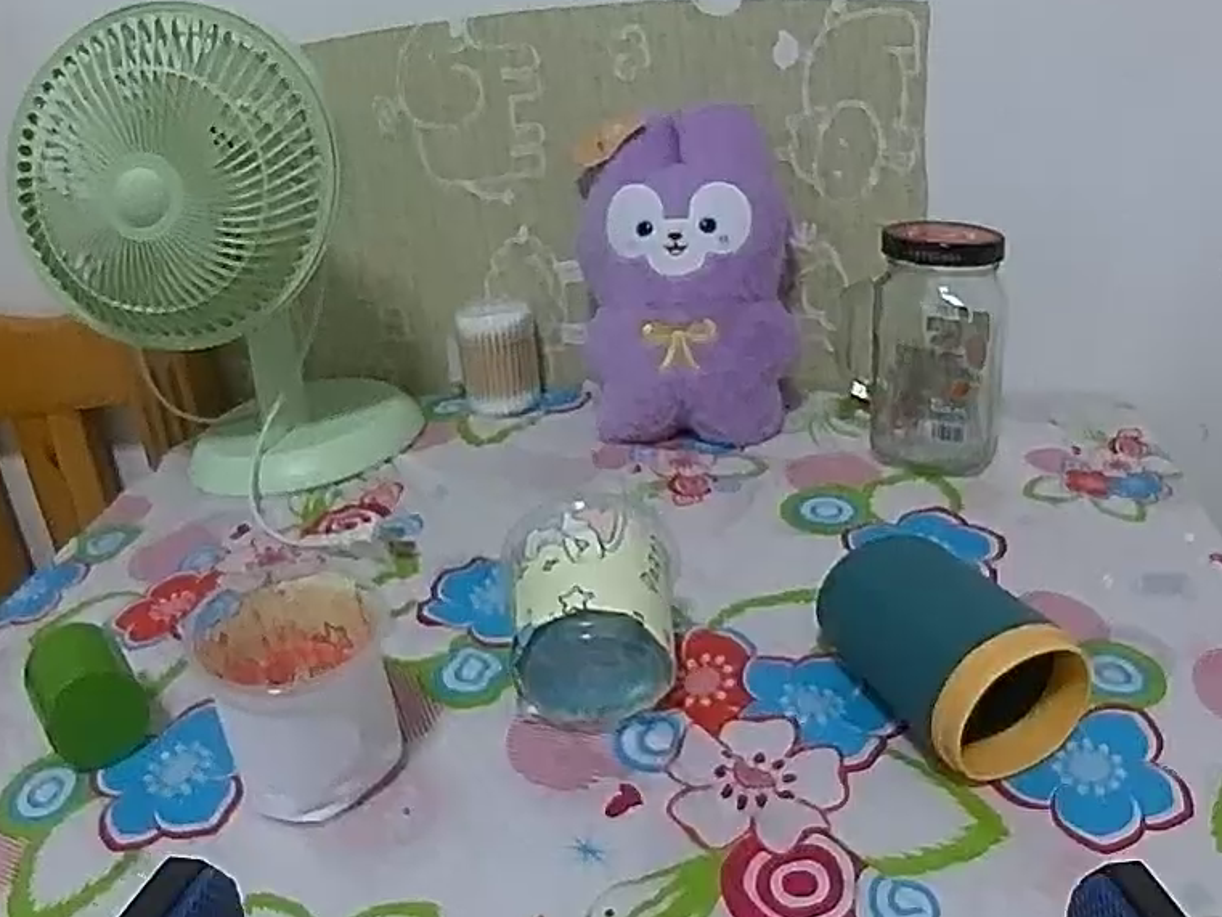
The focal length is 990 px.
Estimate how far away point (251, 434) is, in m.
0.65
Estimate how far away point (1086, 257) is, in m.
0.63
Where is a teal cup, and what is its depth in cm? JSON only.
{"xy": [946, 652], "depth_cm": 33.8}
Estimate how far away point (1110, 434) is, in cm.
61.5
